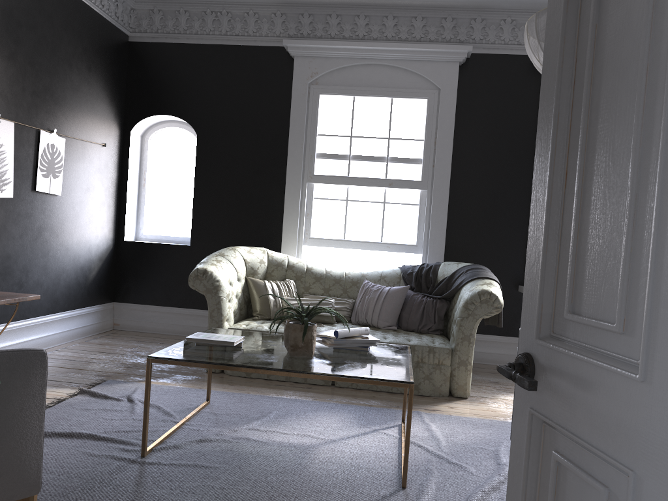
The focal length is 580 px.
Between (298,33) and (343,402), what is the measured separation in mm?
4303

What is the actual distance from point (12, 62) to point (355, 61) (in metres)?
3.41

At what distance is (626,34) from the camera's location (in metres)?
1.14

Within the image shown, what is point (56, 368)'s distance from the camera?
16.3 ft

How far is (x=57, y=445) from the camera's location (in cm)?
325

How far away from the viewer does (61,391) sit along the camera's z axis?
4.31 metres

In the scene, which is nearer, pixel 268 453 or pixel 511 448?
pixel 511 448

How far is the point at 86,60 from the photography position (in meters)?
6.06

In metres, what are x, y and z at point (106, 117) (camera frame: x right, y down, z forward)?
(-2.57, -1.63, 6.55)

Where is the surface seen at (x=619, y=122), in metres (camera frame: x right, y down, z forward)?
(0.56, -0.28, 1.14)

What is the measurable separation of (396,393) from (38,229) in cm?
366

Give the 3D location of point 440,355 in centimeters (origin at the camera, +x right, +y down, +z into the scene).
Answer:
(91, 80, 494)

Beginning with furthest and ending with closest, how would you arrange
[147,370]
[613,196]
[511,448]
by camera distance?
[147,370], [511,448], [613,196]

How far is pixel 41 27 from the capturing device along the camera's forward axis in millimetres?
5291

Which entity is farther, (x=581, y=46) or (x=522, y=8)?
(x=522, y=8)

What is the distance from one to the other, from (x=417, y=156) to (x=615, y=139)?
542cm

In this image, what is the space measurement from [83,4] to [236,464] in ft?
16.7

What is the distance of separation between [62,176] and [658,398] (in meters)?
5.93

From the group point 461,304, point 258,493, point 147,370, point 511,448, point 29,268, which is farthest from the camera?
point 29,268

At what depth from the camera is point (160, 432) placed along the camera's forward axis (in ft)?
11.7

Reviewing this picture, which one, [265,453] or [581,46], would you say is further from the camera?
[265,453]

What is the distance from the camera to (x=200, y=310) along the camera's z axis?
6900 mm

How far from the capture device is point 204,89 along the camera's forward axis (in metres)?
6.82
